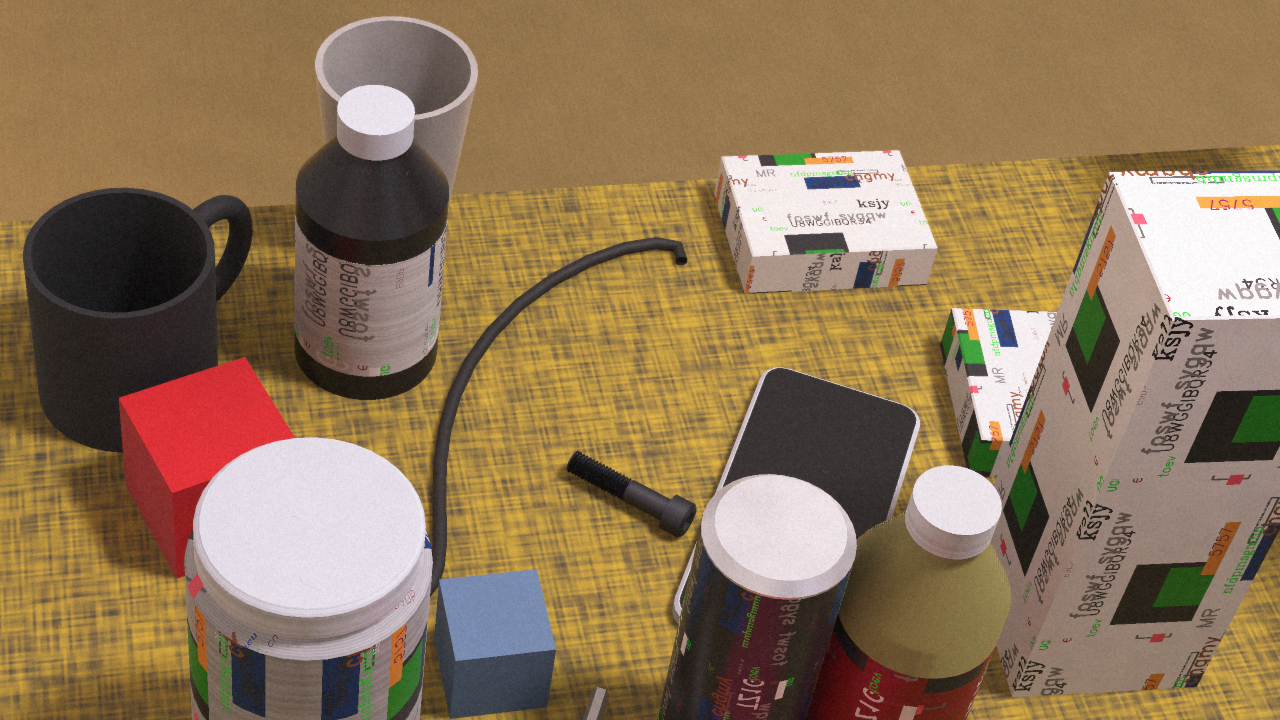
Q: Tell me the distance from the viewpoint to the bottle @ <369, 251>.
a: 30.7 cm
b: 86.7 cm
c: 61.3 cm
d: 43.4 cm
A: b: 86.7 cm
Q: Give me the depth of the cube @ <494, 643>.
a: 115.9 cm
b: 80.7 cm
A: b: 80.7 cm
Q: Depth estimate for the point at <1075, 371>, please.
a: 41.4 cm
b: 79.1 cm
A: b: 79.1 cm
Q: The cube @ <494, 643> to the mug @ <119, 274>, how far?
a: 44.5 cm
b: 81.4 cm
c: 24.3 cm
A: c: 24.3 cm
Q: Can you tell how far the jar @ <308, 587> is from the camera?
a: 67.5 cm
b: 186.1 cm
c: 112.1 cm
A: a: 67.5 cm
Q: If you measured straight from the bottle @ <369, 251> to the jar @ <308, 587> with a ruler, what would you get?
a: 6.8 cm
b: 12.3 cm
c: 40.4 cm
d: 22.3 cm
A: d: 22.3 cm
